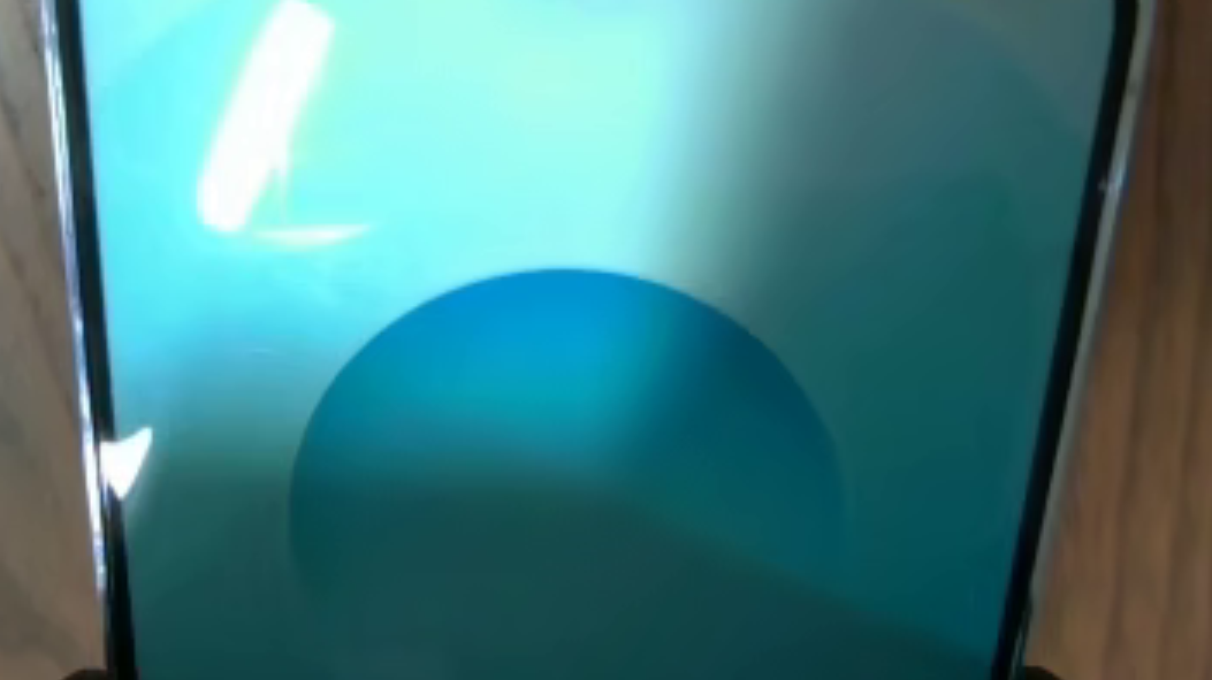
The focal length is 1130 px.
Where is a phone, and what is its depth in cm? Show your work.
Location: (592, 157)
Edges: (84, 403), (1068, 403)
Apparent size = 1068 - 84 = 984 px
Actual size ~ 6.9 cm
Depth = focal length * actual size / apparent size = 1130 * 6.9 / 984 = 7.9 cm
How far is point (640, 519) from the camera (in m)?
0.081
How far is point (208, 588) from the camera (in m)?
0.083
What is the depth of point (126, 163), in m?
0.074
